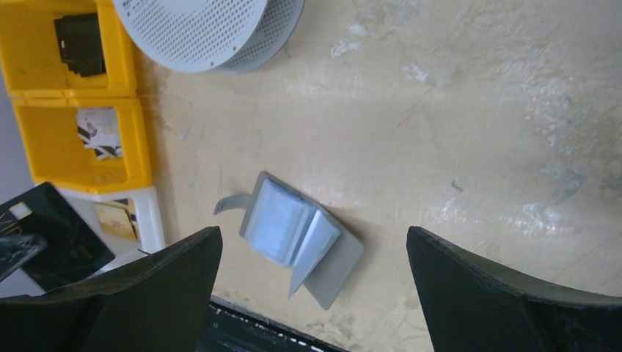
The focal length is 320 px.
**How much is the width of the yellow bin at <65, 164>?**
0.121m, roughly.

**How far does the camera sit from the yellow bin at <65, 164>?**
About 0.487m.

